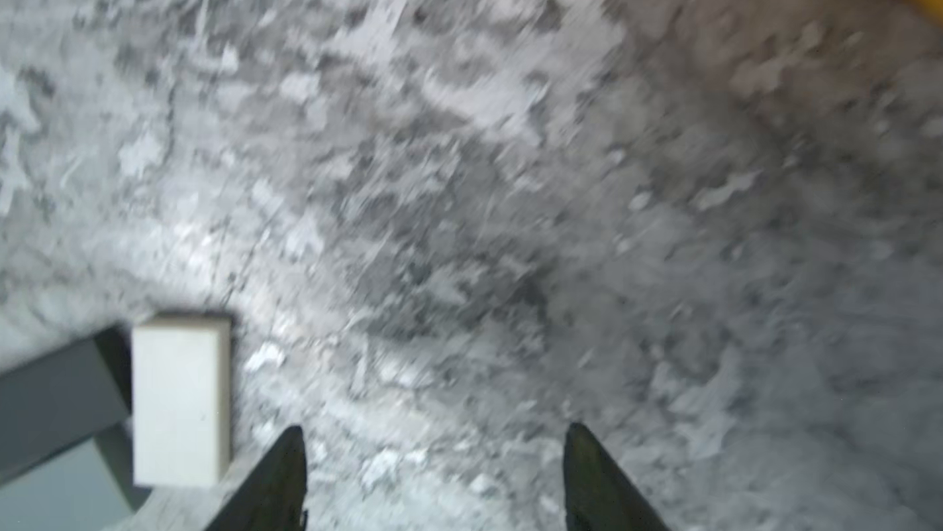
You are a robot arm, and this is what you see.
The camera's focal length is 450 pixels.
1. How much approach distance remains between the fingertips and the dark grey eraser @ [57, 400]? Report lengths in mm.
29 mm or so.
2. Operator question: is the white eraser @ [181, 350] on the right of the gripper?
No
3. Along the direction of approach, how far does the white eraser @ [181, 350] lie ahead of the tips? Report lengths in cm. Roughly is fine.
4 cm ahead.
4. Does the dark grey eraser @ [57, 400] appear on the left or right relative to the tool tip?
Confirmed: left.
